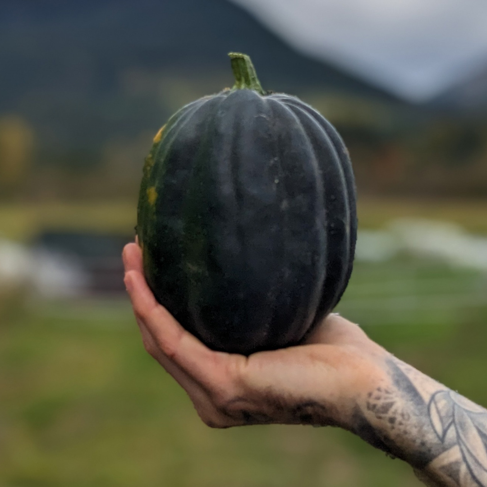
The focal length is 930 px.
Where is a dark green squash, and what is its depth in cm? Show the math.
Pixel: (249, 216)
Edge pixels: (244, 55), (251, 352)
Size in the image = √((251 - 244)² + (352 - 55)²) = 297 px
True size ≈ 18.0 cm
Depth = focal length · true size / size in the image = 930 · 18.0 / 297 = 56.4 cm
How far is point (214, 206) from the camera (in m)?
0.551
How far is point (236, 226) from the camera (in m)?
0.548
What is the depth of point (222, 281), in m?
0.557
